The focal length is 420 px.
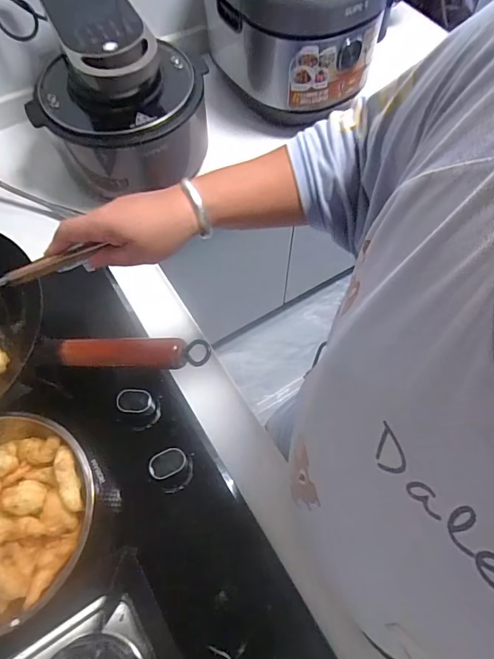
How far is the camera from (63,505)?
507mm

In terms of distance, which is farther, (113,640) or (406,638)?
(113,640)

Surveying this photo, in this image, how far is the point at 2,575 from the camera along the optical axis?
459 mm

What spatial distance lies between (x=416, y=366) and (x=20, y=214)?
2.666 ft

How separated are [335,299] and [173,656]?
1.332 metres

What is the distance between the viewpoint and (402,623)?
11.33 inches

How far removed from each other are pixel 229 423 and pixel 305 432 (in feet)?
0.846

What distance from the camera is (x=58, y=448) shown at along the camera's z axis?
1.705 feet

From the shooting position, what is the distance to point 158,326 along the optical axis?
2.182 feet

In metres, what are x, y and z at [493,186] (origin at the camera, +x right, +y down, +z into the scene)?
(0.114, -0.066, 0.196)

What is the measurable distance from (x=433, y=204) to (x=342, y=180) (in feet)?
0.610

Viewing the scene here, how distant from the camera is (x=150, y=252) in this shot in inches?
15.74

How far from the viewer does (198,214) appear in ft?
1.279

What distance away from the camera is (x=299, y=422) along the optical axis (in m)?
0.378

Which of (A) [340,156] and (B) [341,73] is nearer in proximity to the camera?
(A) [340,156]

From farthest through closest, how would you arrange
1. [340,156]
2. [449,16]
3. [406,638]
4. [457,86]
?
[449,16], [340,156], [406,638], [457,86]

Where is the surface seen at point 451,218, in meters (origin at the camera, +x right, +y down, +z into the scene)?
(0.103, -0.055, 0.213)

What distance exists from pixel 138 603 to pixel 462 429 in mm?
469

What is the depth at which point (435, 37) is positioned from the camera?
1.075 meters

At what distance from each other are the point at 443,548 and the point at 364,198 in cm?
30.4

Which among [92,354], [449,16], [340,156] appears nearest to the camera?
[340,156]

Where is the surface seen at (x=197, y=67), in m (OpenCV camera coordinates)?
(-0.088, -0.466, 0.761)

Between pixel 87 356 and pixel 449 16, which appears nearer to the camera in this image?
pixel 87 356
